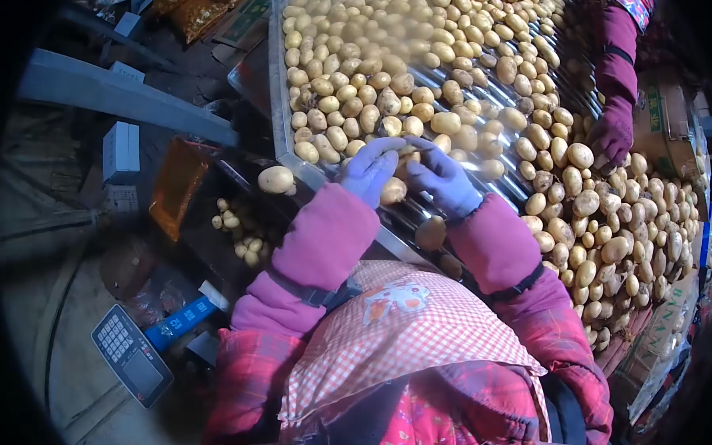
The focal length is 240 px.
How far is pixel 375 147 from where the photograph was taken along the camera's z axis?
11.59 inches

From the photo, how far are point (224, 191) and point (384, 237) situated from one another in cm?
57.1

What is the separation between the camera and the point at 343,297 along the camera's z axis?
0.32 meters

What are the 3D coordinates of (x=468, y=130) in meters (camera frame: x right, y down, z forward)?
(0.194, -0.162, 0.372)

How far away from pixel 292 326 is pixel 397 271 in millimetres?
177

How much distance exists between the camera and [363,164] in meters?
0.28

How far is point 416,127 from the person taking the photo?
1.240 ft

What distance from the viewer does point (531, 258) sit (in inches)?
9.86

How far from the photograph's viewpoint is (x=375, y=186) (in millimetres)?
271

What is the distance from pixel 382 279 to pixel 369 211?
5.13 inches

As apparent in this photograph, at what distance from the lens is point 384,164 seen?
0.27 meters

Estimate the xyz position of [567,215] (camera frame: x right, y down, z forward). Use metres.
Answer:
(0.427, -0.014, 0.354)

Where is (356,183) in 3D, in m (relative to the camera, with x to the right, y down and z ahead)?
(0.000, -0.043, 0.265)

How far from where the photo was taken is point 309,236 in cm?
25.1

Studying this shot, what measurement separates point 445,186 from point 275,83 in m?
0.36

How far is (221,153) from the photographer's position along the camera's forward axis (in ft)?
3.74

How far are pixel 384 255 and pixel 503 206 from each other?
207mm

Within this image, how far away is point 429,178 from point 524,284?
0.19m
